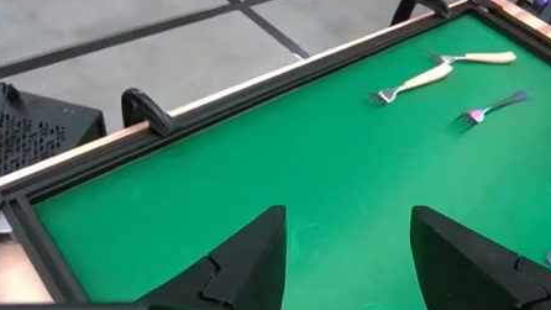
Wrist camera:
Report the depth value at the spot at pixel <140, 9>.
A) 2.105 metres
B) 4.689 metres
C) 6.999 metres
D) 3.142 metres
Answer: A
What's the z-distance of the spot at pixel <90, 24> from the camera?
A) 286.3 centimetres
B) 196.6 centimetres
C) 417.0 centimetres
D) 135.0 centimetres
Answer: B
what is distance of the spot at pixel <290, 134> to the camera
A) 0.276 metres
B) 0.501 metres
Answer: B
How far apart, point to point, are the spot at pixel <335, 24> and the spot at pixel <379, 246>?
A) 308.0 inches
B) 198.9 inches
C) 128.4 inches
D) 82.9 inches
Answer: D
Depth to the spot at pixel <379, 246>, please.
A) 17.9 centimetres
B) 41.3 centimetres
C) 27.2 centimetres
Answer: B
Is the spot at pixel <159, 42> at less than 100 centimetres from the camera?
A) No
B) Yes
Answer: A
